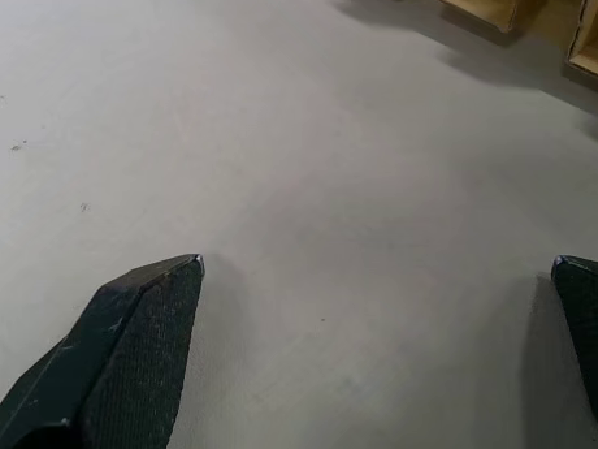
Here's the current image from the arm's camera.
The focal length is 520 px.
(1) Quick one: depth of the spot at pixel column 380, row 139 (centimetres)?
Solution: 13.1 cm
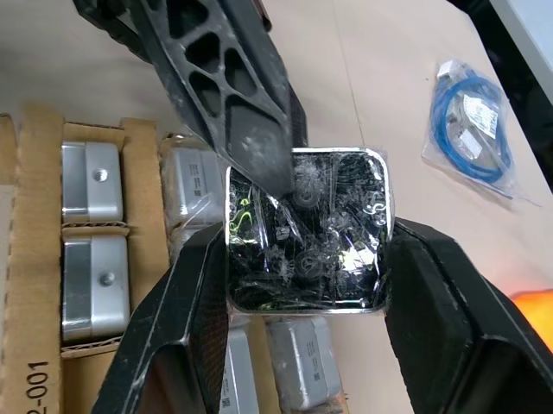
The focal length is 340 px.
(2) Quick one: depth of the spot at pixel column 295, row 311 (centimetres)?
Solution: 8.3 cm
